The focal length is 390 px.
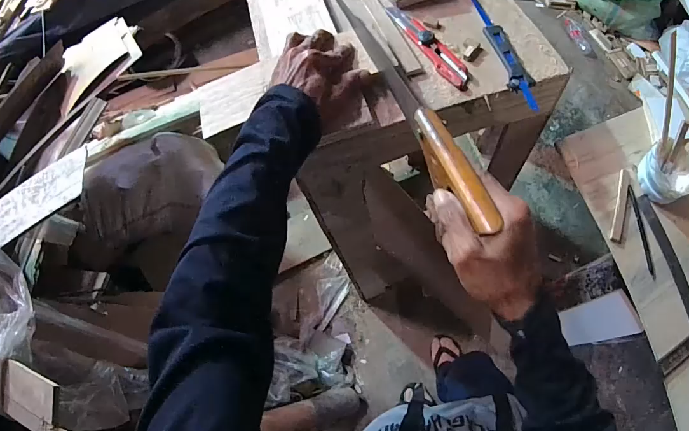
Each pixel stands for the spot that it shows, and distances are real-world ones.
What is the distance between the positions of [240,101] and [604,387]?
144.4 centimetres

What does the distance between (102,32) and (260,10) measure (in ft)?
2.69

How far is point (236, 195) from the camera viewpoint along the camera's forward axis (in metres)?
0.34

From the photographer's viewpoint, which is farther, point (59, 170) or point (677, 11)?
point (677, 11)

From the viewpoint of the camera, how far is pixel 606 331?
76.6cm

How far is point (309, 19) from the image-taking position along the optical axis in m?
0.51

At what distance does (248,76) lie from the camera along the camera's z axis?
1.551ft

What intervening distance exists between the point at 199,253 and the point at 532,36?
50.9 cm

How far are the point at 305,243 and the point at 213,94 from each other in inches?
38.63

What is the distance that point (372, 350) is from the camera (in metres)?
1.30

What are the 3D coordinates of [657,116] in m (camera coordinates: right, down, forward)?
(0.504, -0.157, 0.468)

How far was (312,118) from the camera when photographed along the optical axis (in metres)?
0.40

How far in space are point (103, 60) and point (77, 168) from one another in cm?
45.2

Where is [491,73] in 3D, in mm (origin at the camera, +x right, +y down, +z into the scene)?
(186, -181, 451)

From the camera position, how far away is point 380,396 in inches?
48.22

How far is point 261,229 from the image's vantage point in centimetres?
34.9

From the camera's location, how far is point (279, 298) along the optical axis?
139.4 cm

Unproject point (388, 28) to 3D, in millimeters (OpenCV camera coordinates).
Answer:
(57, -258, 495)

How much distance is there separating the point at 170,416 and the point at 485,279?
0.24 m
